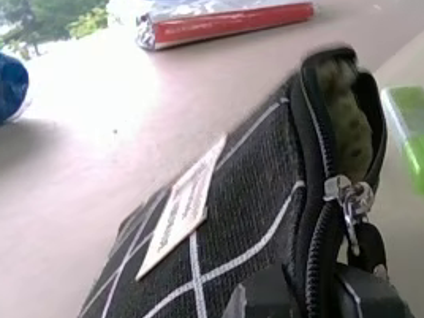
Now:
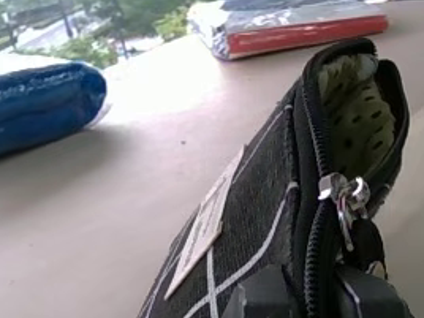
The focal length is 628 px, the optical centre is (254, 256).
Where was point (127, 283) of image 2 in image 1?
[69, 272]
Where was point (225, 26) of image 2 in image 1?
[149, 15]
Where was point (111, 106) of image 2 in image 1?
[33, 100]
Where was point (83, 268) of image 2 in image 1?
[18, 260]
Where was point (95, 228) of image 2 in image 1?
[28, 220]
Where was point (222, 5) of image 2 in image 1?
out of view
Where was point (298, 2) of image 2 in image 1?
out of view
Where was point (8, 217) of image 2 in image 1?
out of view
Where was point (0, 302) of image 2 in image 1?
out of view
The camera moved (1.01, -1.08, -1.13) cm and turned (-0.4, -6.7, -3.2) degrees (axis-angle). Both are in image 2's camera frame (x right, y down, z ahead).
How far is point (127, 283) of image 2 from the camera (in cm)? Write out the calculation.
Match in image 1: (69, 272)
Lens distortion: small
Corrected for the turn = (69, 272) rotated by (0.4, 6.7, 3.2) degrees = (146, 259)
Disparity in y = 259 - 283 = -24 px
Pixels from centre = 259 - 256 = 3 px
Depth = (focal length * move down - pixels from centre * move ahead) / disparity = (628 * (-1.08) - 3 * (-1.13)) / (-24) = (-678.24 - (-3.39)) / (-24) = -674.85 / (-24) = 28.1 cm
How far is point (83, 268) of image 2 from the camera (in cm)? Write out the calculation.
Match in image 1: (18, 260)
Lens distortion: small
Corrected for the turn = (18, 260) rotated by (0.4, 6.7, 3.2) degrees = (99, 245)
Disparity in y = 245 - 268 = -23 px
Pixels from centre = 245 - 256 = -11 px
Depth = (focal length * move down - pixels from centre * move ahead) / disparity = (628 * (-1.08) - (-11) * (-1.13)) / (-23) = (-678.24 - 12.43) / (-23) = -690.67 / (-23) = 30.0 cm
